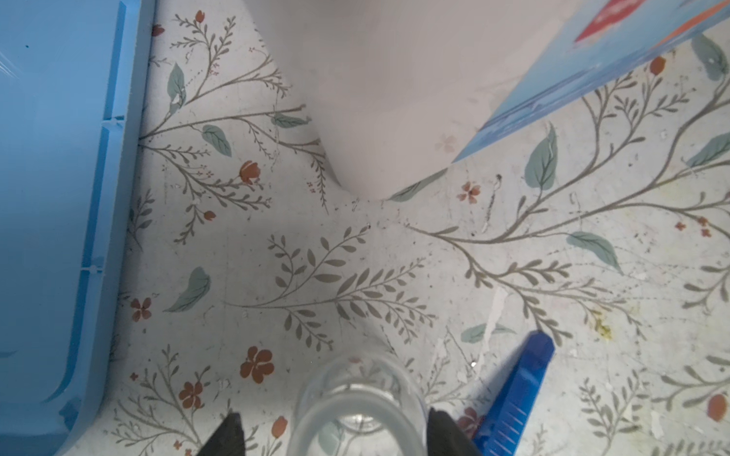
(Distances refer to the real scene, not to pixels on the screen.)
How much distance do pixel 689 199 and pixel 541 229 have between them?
6.8 cm

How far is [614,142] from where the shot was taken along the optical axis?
17.5cm

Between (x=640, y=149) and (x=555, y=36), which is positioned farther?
(x=640, y=149)

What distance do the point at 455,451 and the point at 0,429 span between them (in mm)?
224

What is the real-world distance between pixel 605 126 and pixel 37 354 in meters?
0.306

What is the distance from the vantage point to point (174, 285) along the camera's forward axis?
6.38 inches

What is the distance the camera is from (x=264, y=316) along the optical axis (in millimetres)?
159

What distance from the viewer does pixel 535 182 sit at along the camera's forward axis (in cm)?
17.1

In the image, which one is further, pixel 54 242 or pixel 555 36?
pixel 54 242

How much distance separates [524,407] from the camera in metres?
0.142

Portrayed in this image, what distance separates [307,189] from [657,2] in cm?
13.4

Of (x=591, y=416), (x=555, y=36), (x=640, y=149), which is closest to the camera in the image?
(x=555, y=36)

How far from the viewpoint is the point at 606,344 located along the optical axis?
157 millimetres

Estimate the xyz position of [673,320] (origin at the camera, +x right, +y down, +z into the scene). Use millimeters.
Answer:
(137, 40, 159)

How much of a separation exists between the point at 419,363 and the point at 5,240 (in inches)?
9.00

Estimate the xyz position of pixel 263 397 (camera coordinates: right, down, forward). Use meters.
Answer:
(-0.050, 0.077, 0.152)

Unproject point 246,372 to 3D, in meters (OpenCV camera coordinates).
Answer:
(-0.059, 0.067, 0.154)

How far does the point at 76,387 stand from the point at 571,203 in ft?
0.852

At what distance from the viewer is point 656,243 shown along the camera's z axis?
16.5 centimetres

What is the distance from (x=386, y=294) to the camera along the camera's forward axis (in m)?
0.161

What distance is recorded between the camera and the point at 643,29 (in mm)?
95

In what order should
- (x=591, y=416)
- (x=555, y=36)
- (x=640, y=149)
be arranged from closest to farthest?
1. (x=555, y=36)
2. (x=591, y=416)
3. (x=640, y=149)
